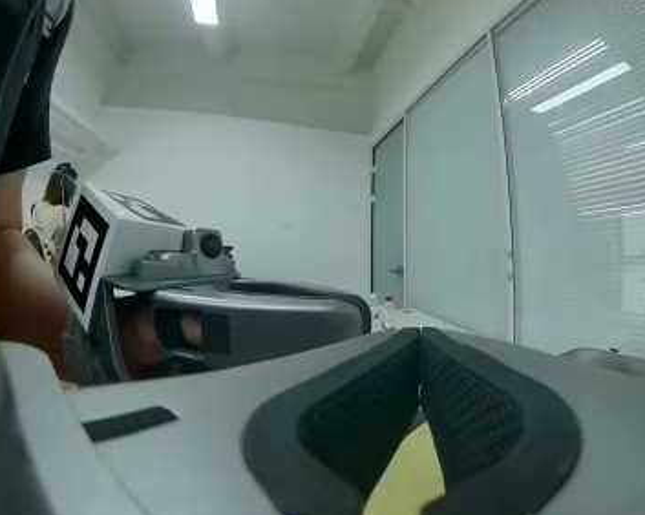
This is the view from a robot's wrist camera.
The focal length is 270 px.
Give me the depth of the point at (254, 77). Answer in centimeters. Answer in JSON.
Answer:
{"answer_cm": 278.4}
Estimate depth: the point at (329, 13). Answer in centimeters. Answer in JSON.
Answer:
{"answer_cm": 218.3}
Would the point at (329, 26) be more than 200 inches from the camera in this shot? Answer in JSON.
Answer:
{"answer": false}
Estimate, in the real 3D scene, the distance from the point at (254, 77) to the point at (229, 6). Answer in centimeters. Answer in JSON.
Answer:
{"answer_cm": 80.6}
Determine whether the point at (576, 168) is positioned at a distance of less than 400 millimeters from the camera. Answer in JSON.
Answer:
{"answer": false}
